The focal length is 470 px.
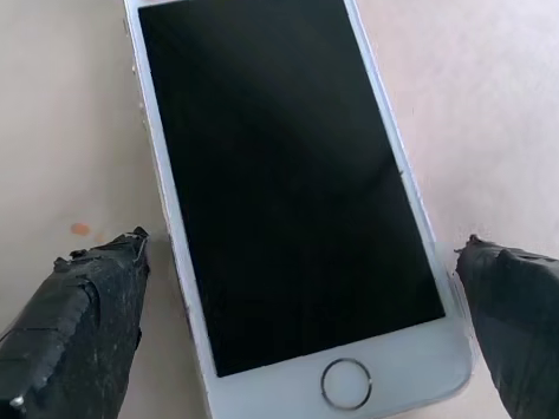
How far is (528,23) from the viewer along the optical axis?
0.133 meters

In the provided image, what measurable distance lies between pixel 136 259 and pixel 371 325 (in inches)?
1.89

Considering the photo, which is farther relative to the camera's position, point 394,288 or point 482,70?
point 482,70

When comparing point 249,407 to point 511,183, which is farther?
point 511,183

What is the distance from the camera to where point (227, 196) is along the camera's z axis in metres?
0.097

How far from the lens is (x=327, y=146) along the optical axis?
0.339 ft

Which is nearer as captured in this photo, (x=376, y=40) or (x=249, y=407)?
(x=249, y=407)

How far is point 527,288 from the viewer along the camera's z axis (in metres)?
0.076

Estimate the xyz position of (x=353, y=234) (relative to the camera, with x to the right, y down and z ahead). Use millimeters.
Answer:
(15, 5, 98)

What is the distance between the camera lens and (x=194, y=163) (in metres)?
0.099

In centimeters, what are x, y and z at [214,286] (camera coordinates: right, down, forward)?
(-1.3, 1.5, 9.1)

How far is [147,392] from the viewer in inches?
3.58

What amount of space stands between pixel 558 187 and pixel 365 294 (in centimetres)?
6.1

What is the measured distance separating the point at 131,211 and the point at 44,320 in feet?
0.153

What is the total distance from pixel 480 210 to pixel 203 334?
7.1cm

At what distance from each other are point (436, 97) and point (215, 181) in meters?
0.063

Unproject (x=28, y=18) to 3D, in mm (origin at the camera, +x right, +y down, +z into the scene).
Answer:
(-65, -49, 118)

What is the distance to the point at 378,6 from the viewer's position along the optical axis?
128 millimetres

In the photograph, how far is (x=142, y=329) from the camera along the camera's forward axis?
0.315 ft

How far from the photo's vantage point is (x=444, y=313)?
94mm
